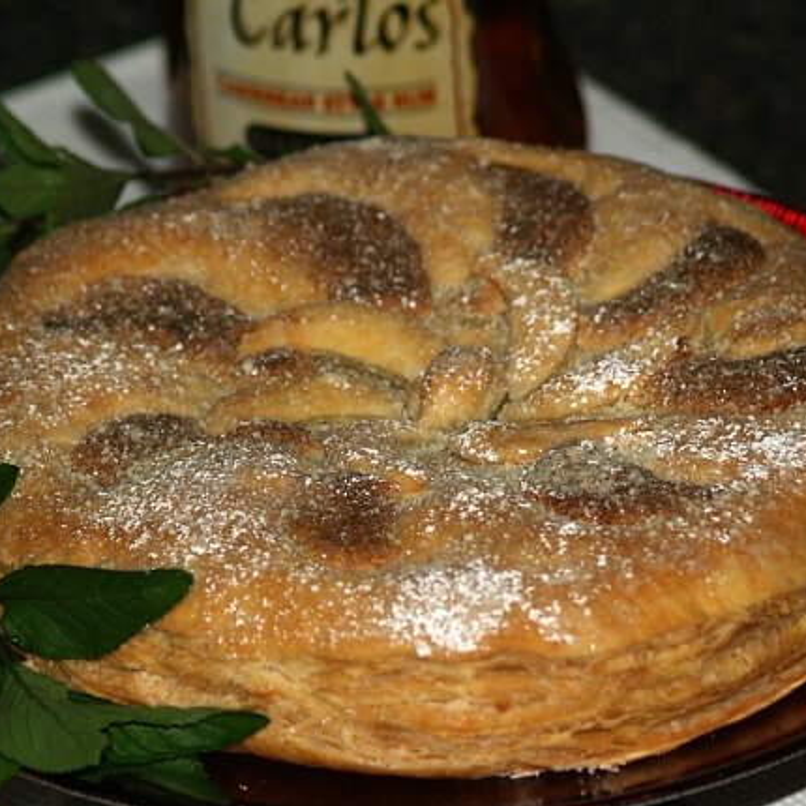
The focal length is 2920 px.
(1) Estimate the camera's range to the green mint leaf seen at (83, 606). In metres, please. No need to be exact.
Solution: Approximately 0.63 m.
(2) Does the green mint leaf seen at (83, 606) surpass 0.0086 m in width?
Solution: Yes.
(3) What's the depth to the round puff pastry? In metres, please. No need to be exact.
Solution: Approximately 0.68 m.
